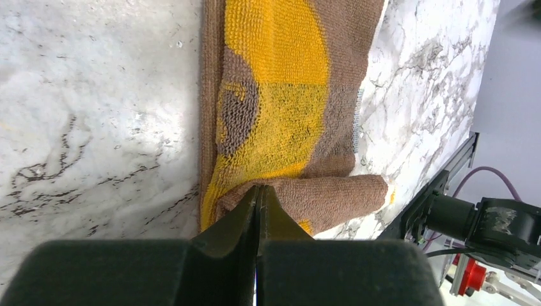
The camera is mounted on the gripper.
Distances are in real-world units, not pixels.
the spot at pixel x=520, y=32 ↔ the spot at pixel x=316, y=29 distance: 60.2 centimeters
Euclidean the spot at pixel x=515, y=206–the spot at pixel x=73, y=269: 49.2 centimeters
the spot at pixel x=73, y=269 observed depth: 3.2 centimeters
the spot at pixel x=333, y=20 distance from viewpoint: 15.0 centimeters
